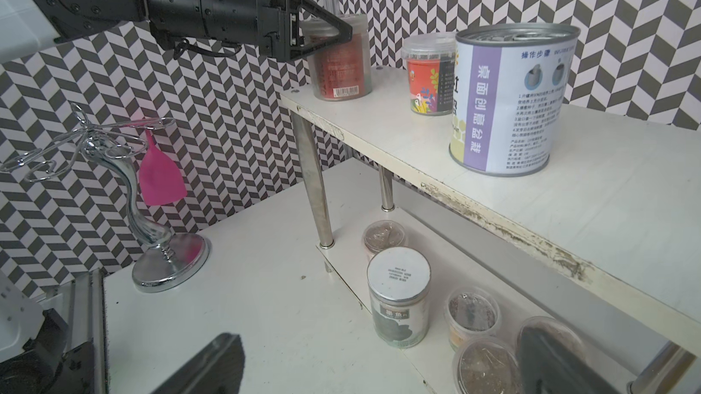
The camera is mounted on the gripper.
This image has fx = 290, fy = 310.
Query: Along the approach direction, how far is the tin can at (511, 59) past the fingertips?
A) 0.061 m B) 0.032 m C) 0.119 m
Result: C
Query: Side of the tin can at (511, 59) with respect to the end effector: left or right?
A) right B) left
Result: A
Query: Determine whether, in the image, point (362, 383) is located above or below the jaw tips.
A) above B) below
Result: B
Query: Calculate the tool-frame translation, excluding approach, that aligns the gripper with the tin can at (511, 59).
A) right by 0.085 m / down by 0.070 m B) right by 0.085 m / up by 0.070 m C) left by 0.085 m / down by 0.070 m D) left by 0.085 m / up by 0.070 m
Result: B
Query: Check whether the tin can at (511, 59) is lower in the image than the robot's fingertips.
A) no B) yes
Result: A
